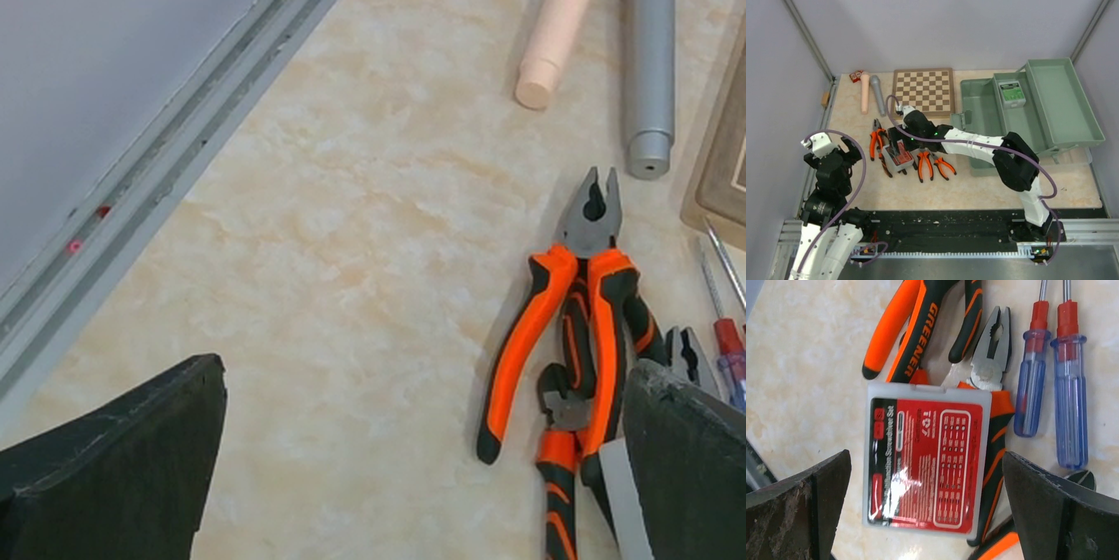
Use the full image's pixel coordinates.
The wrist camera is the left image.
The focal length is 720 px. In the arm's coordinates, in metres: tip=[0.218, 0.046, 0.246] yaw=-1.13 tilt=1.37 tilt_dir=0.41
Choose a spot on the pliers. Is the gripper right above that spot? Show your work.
Pliers: pixel (573, 338)
Where the gripper would land: (356, 547)
Error right in the image ≈ 0.112 m
Error up in the image ≈ 0.109 m
Image right, in the arm's axes = (cos(yaw), sin(yaw)) = (cos(-1.13), sin(-1.13)) = (0.427, -0.904)
Image up, in the arm's axes = (-sin(yaw), cos(yaw)) = (0.904, 0.427)
Move = error right × image right + error up × image up = 0.112 × (0.427, -0.904) + 0.109 × (0.904, 0.427) = (0.146, -0.055) m
Target = tip + move = (0.218, 0.046) + (0.146, -0.055) = (0.364, -0.009) m
Distance to move = √(0.146² + (-0.055)²) = 0.156 m
Lined up (within 0.02 m)? 0.156 ≥ 0.02, so no
